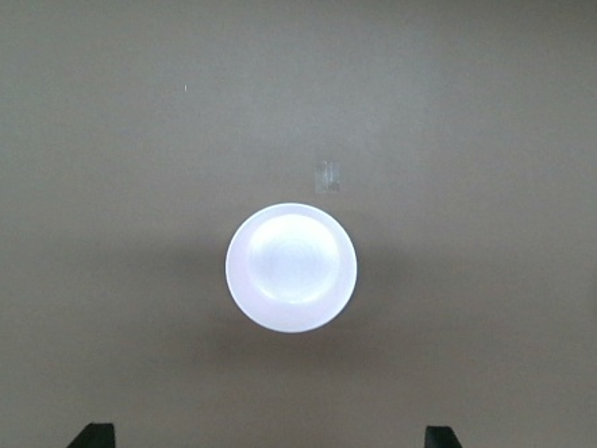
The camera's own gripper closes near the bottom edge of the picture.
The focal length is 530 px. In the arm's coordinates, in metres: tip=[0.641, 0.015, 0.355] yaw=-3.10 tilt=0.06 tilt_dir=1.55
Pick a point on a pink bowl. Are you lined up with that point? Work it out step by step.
Pink bowl: pixel (289, 269)
Spot straight below the gripper: (296, 247)
Gap right in the picture ≈ -0.007 m
Gap up in the picture ≈ -0.022 m
Picture right, in the arm's axes = (cos(yaw), sin(yaw)) = (cos(-3.10), sin(-3.10)) = (-0.999, -0.042)
Picture up, in the arm's axes = (-sin(yaw), cos(yaw)) = (0.042, -0.999)
Move = gap right × picture right + gap up × picture up = -0.007 × (-0.999, -0.042) + (-0.022) × (0.042, -0.999) = (0.006, 0.022) m
New position = tip + move = (0.641, 0.015) + (0.006, 0.022) = (0.647, 0.037) m
Length of the move = √(0.006² + 0.022²) = 0.023 m
Lined up (within 0.02 m)? 0.023 ≥ 0.02, so no
